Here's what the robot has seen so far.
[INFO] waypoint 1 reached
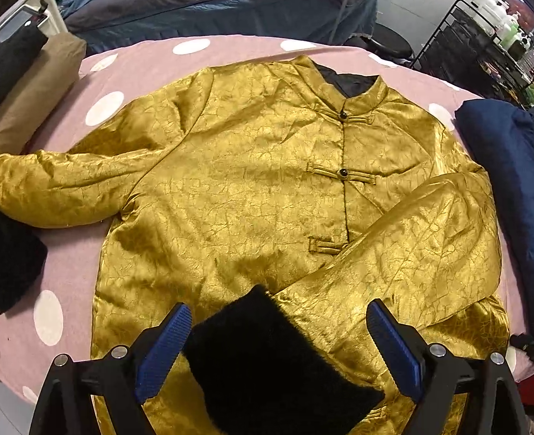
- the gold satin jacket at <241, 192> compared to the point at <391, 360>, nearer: the point at <391, 360>
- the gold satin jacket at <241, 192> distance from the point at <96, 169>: 154 mm
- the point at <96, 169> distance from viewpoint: 189 mm
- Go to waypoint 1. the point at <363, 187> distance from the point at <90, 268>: 343 mm
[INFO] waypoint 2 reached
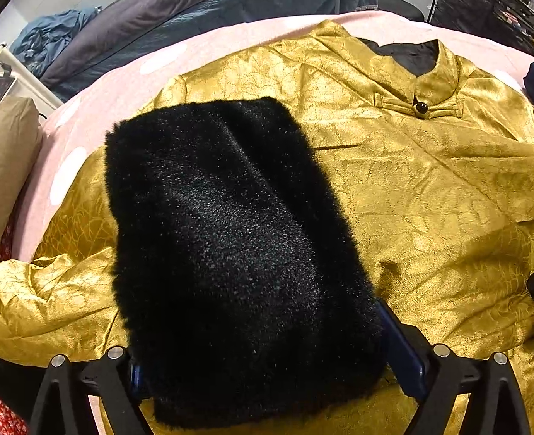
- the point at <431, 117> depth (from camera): 134 mm
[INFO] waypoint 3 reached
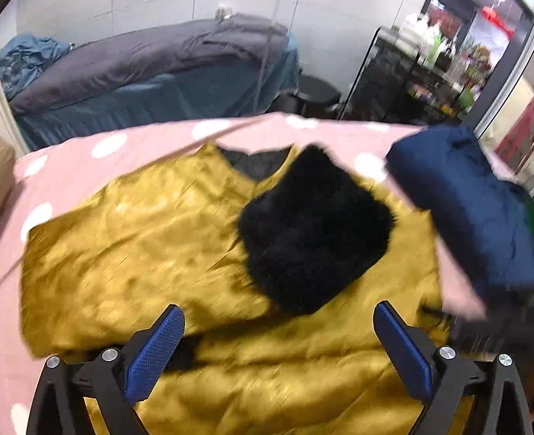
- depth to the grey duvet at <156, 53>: 661 mm
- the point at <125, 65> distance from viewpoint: 670 mm
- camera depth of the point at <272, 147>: 409 mm
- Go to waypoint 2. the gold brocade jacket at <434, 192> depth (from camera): 117 mm
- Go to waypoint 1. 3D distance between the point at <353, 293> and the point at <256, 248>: 96 mm
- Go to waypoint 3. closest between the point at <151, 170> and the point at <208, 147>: the point at <151, 170>
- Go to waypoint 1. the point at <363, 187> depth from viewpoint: 258 mm
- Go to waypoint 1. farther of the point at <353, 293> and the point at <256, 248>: the point at <256, 248>
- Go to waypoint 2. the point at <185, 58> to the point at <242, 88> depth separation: 89 mm
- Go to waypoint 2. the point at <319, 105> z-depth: 140 mm
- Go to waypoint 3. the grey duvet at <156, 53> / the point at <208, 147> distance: 716 mm
